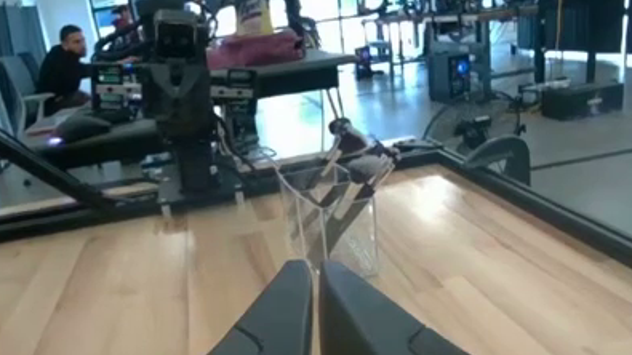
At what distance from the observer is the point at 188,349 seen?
0.42 metres

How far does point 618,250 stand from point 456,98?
155.10 inches

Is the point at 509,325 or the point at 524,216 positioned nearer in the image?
the point at 509,325

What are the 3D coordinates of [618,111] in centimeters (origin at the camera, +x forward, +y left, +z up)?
(418.1, -227.4, 49.7)

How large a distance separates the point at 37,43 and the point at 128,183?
4612 millimetres

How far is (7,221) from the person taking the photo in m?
0.72

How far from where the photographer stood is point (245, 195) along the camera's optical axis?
75.5 cm

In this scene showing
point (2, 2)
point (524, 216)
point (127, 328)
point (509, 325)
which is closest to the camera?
point (509, 325)

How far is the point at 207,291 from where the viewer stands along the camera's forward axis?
1.657 feet

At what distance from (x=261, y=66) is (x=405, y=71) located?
3.88 metres

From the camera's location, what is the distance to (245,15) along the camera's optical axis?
50.80 inches

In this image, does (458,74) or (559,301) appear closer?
(559,301)

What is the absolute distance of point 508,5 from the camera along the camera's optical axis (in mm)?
4401

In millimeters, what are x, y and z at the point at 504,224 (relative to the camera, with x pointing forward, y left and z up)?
(584, -202, -52)

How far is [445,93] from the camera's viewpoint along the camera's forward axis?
4.40m

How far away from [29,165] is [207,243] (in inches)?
11.28

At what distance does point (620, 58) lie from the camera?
4638 mm
